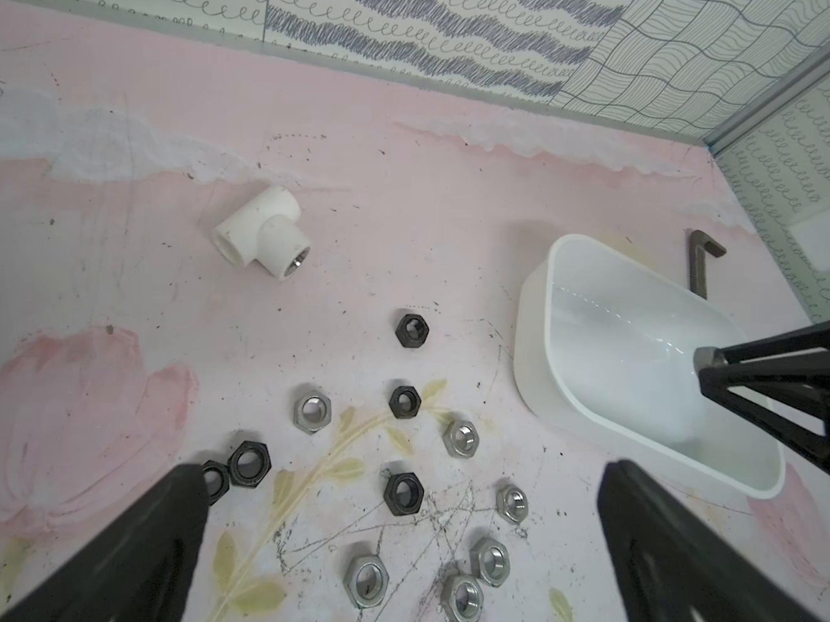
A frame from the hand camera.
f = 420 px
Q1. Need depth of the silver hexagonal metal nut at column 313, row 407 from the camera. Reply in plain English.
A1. Around 28.9cm.

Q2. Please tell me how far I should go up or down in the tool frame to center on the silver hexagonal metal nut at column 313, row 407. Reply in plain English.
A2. It's 13.3cm down.

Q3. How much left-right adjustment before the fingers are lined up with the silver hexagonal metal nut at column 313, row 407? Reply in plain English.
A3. From here, 6.3cm to the left.

